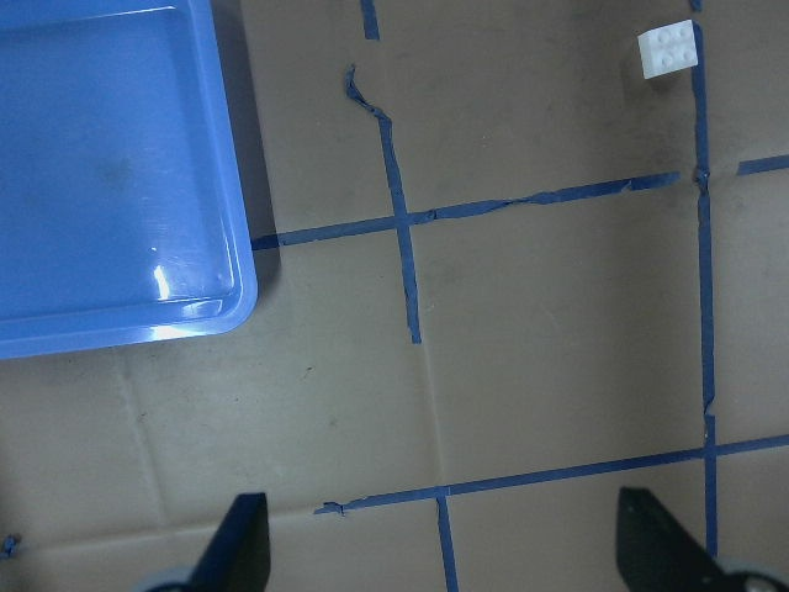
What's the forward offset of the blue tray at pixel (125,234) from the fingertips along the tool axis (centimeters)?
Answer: 30.0 centimeters
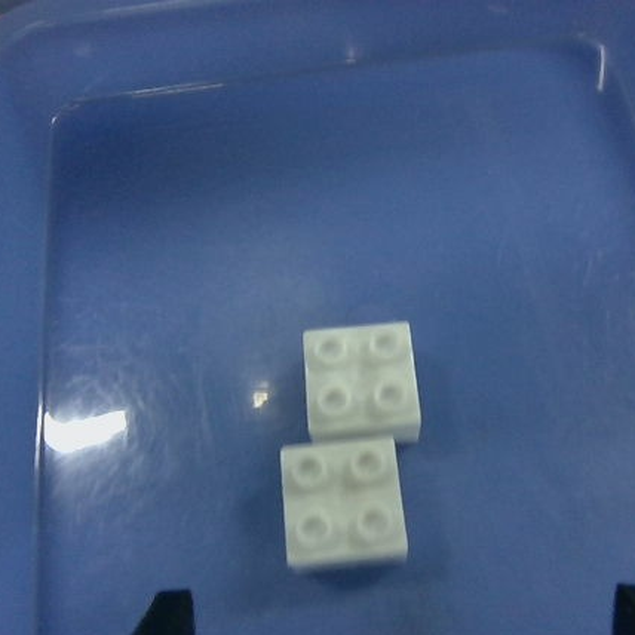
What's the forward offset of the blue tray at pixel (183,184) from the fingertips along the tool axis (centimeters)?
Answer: 10.5 centimeters
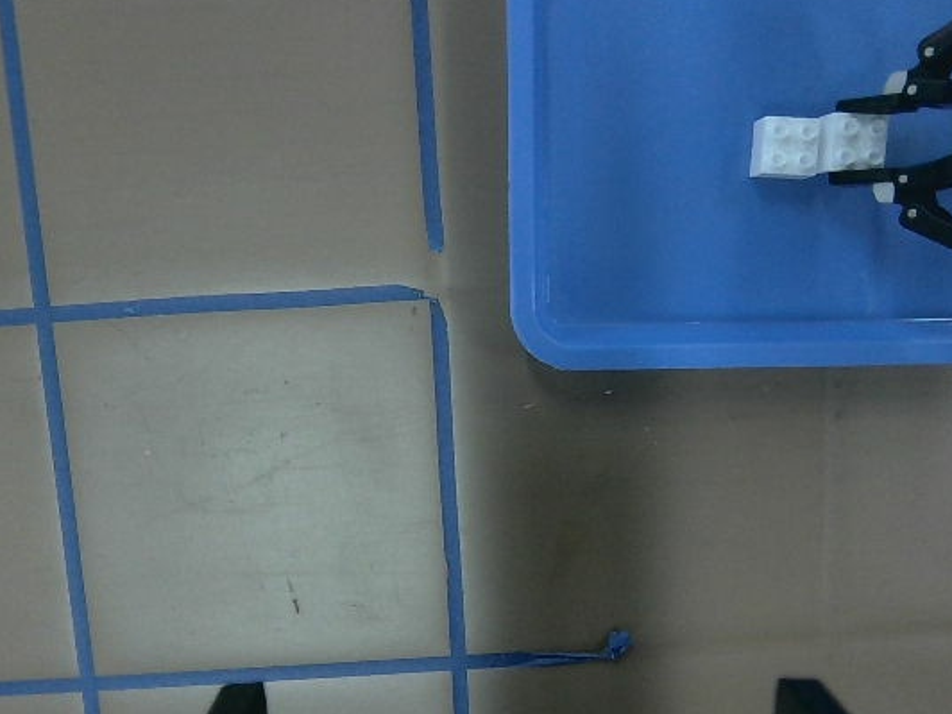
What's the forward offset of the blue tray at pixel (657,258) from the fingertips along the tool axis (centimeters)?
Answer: 35.7 centimeters
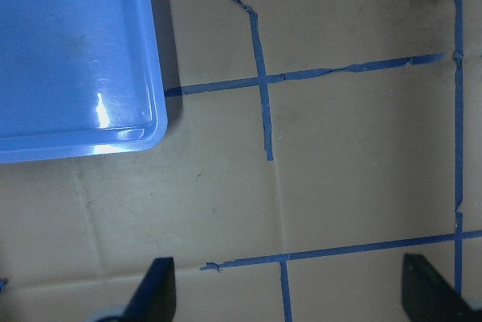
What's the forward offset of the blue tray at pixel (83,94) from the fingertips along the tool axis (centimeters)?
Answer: 30.1 centimeters
